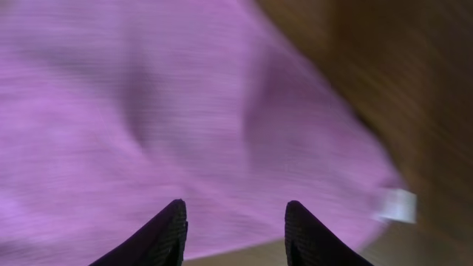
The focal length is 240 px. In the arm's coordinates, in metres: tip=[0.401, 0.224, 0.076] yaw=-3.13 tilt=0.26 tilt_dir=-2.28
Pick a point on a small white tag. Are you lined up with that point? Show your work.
Small white tag: pixel (395, 205)
Where the gripper would land: (214, 154)
Gap right in the picture: about 0.164 m
Gap up in the picture: about -0.059 m
Picture right, in the arm's axes = (cos(yaw), sin(yaw)) = (cos(-3.13), sin(-3.13)) = (-1.000, -0.012)
Picture up, in the arm's axes = (-sin(yaw), cos(yaw)) = (0.012, -1.000)
Move = gap right * picture right + gap up * picture up = 0.164 * (-1.000, -0.012) + (-0.059) * (0.012, -1.000) = (-0.165, 0.057) m
Goal = tip + move = (0.401, 0.224) + (-0.165, 0.057) = (0.236, 0.281) m
Length of the move = sqrt((-0.165)^2 + 0.057^2) = 0.175 m
Lined up (within 0.02 m)? 0.175 >= 0.02, so no
